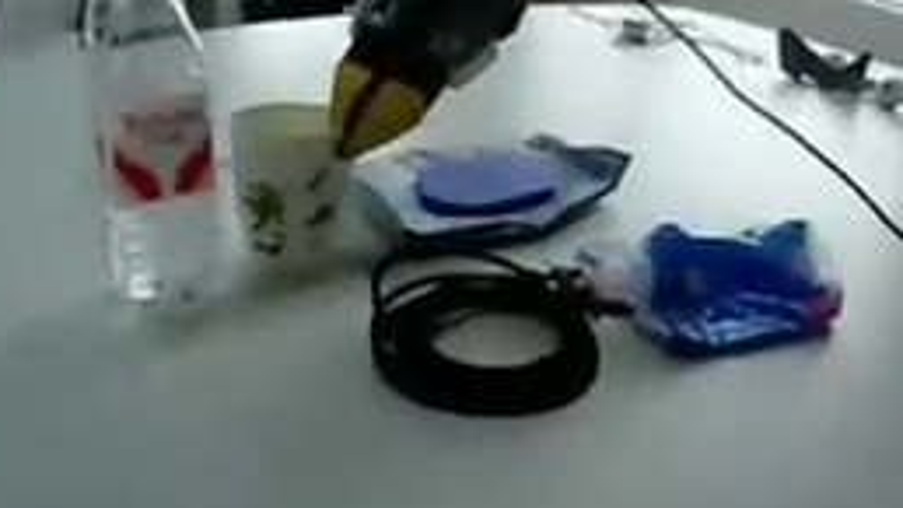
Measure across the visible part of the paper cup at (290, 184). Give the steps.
Real size: about 9.0 cm
Edges: (290, 103), (290, 268)
Size in the image = 268 - 103 = 165 px
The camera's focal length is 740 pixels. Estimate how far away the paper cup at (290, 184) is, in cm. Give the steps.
Depth = focal length * real size / size in the image = 740 * 9.0 / 165 = 40.4 cm
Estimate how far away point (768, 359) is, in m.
0.336
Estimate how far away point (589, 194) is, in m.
0.500
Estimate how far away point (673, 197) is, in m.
0.533
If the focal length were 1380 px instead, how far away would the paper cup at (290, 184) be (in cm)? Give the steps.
Depth = focal length * real size / size in the image = 1380 * 9.0 / 165 = 75.3 cm
